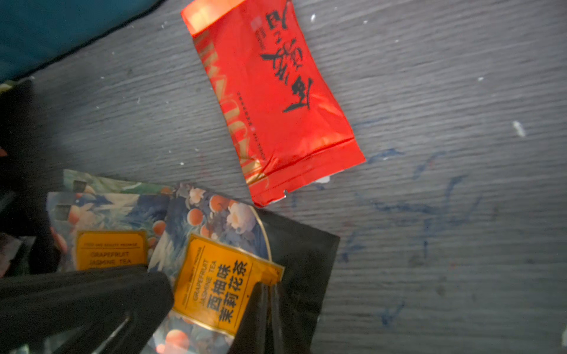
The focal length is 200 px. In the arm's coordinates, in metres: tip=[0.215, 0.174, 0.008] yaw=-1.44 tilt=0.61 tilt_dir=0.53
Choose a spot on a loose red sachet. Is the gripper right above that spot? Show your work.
Loose red sachet: at (276, 98)
Spot straight below the gripper: (275, 291)
Offset right in the image ≈ 0.003 m
Offset up in the image ≈ 0.083 m
Image right, in the arm's axes = (cos(yaw), sin(yaw)) = (cos(-1.44), sin(-1.44)) = (0.130, -0.991)
Image up, in the arm's axes = (-sin(yaw), cos(yaw)) = (0.991, 0.130)
Move = offset right × image right + offset up × image up = 0.003 × (0.130, -0.991) + 0.083 × (0.991, 0.130) = (0.083, 0.008) m
Target = tip + move = (0.215, 0.174) + (0.083, 0.008) = (0.298, 0.182) m
Length of the move = √(0.083² + 0.008²) = 0.083 m
Lined up (within 0.02 m)? 0.083 ≥ 0.02, so no
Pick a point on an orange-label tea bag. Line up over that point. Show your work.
Orange-label tea bag: at (215, 276)
Spot straight below the gripper: (275, 291)
Offset right in the image ≈ -0.026 m
Offset up in the image ≈ 0.006 m
Image right, in the arm's axes = (cos(yaw), sin(yaw)) = (cos(-1.44), sin(-1.44)) = (0.130, -0.991)
Image up, in the arm's axes = (-sin(yaw), cos(yaw)) = (0.991, 0.130)
Move = offset right × image right + offset up × image up = -0.026 × (0.130, -0.991) + 0.006 × (0.991, 0.130) = (0.003, 0.027) m
Target = tip + move = (0.215, 0.174) + (0.003, 0.027) = (0.218, 0.201) m
Length of the move = √(0.003² + 0.027²) = 0.027 m
Lined up before the move (within 0.02 m)? 0.027 ≥ 0.02, so no
